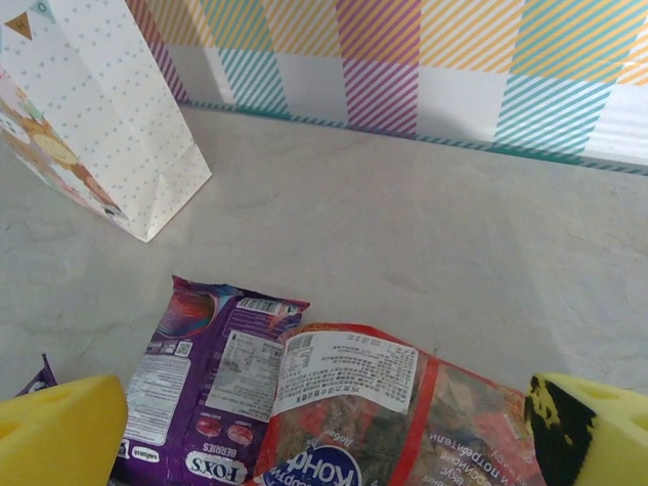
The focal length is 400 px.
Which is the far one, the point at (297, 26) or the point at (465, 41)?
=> the point at (297, 26)
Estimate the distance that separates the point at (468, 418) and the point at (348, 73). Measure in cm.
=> about 38.0 cm
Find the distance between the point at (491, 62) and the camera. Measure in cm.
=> about 38.6 cm
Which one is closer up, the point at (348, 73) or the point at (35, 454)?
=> the point at (35, 454)
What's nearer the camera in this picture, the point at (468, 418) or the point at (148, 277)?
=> the point at (468, 418)
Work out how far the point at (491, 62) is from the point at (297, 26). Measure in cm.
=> about 20.9 cm
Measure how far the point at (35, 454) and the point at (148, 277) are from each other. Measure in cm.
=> about 36.7 cm
